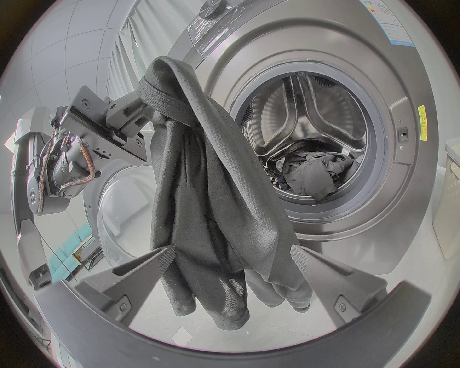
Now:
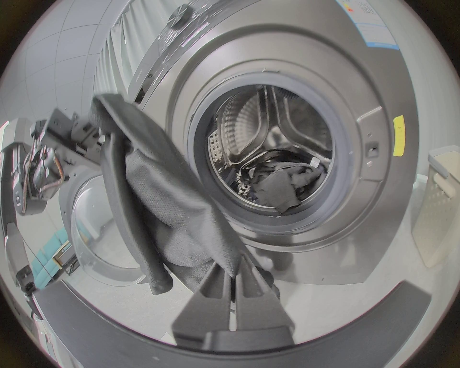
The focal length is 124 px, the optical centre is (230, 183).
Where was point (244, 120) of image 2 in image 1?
[268, 112]
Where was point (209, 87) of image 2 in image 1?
[251, 74]
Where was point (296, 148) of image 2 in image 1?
[325, 138]
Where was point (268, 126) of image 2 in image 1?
[296, 116]
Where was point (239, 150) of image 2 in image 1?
[266, 141]
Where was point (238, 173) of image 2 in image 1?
[265, 165]
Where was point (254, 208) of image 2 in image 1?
[289, 197]
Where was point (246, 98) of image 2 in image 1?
[270, 90]
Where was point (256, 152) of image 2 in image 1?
[283, 143]
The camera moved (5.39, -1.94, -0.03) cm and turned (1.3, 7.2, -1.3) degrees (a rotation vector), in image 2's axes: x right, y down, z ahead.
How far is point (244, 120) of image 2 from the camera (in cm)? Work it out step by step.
Same point in image 1: (268, 112)
Lens distortion: too large to triangulate
Depth ≈ 47.2 cm
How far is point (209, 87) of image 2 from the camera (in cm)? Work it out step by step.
Same point in image 1: (251, 74)
Lens distortion: too large to triangulate
Depth ≈ 18.2 cm
